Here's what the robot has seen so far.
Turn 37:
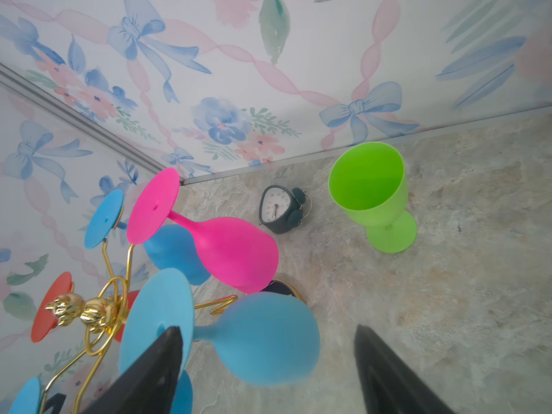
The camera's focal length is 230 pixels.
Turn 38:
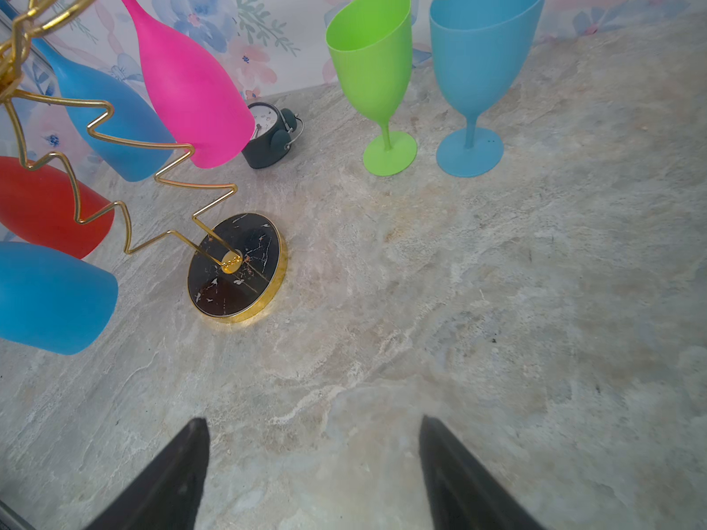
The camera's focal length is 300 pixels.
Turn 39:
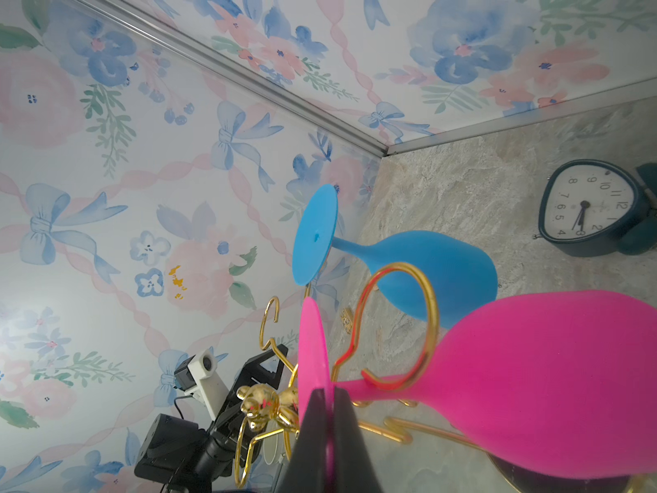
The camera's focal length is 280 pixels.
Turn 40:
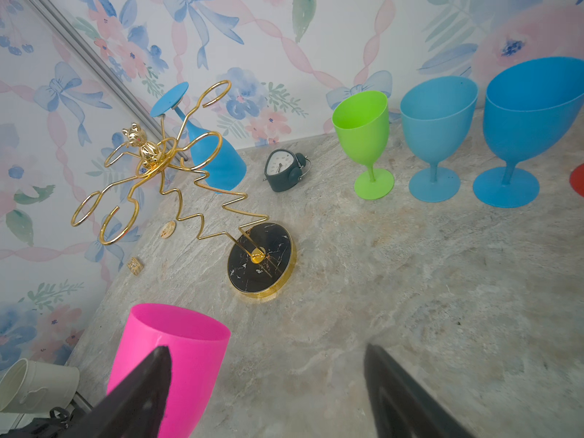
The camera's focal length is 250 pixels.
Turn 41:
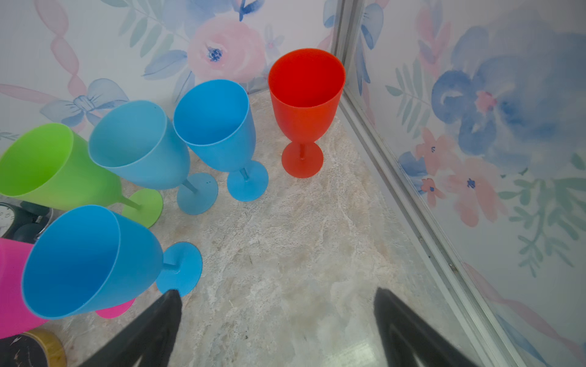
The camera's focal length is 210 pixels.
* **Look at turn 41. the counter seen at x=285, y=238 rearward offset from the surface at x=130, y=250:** 14.4 centimeters
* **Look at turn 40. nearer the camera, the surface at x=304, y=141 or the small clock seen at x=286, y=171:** The small clock seen at x=286, y=171
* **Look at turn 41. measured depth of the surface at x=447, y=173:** 30.4 centimeters
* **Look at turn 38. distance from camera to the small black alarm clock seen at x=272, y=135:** 44.5 centimeters
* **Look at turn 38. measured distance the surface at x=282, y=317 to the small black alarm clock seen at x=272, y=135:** 26.3 centimeters
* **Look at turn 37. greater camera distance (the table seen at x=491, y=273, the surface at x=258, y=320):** The table seen at x=491, y=273
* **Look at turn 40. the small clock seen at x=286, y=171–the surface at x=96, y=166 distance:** 59.8 centimeters
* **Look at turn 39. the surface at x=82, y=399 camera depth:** 59.8 centimeters
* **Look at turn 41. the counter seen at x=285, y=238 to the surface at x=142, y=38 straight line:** 37.4 centimeters
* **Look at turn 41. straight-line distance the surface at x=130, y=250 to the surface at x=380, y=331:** 19.5 centimeters
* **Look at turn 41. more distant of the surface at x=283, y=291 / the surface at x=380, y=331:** The surface at x=283, y=291
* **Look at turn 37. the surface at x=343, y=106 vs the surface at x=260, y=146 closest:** The surface at x=343, y=106
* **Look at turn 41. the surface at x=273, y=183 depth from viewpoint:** 36.1 centimeters
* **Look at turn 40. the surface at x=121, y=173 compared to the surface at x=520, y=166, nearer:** The surface at x=520, y=166
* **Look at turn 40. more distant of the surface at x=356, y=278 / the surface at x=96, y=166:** The surface at x=96, y=166
